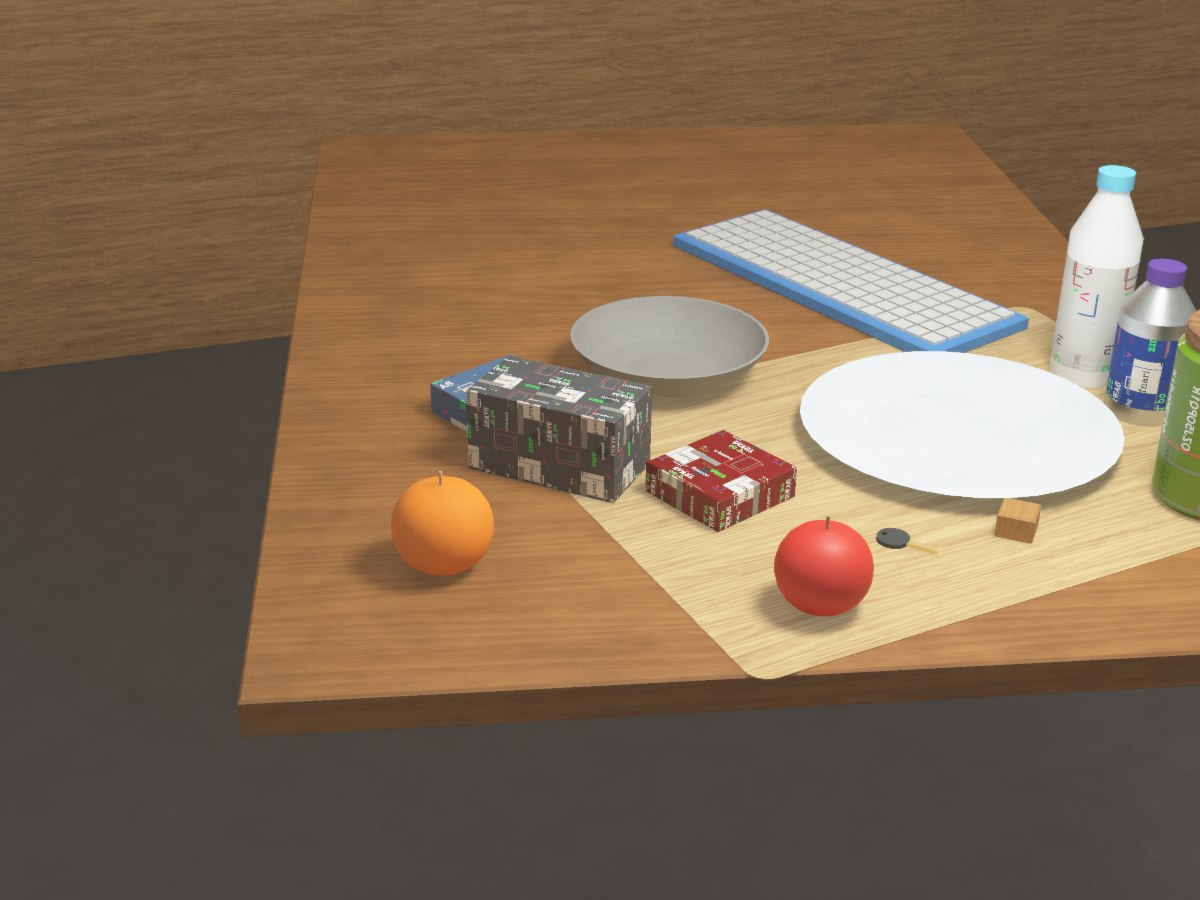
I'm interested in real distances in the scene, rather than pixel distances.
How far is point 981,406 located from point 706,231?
1.402ft

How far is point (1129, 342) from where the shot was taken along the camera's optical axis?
1.36 m

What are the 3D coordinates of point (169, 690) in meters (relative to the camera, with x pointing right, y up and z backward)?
(-0.632, -0.353, -2.445)

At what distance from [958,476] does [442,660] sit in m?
0.45

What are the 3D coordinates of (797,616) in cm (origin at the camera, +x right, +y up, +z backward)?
(13.4, -11.3, -113.4)

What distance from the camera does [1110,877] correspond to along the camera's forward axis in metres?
2.12

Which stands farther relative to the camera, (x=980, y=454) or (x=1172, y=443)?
(x=980, y=454)

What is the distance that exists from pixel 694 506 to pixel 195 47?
229.7 cm

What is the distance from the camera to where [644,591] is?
3.806 feet

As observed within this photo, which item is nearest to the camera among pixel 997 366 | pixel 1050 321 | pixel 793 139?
pixel 997 366

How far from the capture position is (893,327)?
59.99 inches

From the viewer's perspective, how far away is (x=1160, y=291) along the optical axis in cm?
134.7

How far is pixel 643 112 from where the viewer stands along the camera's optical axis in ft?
11.74

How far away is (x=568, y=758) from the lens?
231.8cm

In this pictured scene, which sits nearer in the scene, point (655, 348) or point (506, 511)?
point (506, 511)

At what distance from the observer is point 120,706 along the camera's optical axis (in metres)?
2.41

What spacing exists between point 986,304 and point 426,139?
0.78m
